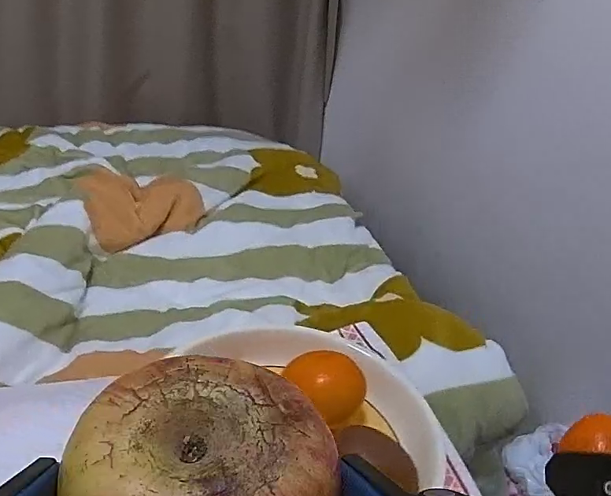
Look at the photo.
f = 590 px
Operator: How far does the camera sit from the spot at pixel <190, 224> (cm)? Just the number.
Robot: 96.1
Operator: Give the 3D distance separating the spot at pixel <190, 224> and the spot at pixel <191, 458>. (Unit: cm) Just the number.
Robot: 86.5
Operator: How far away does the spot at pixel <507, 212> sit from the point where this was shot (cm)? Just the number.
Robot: 93.0
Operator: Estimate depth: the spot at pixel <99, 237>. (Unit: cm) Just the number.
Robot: 85.1
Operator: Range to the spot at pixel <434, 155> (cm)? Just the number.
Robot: 109.7
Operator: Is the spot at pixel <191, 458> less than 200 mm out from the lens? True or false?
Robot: true
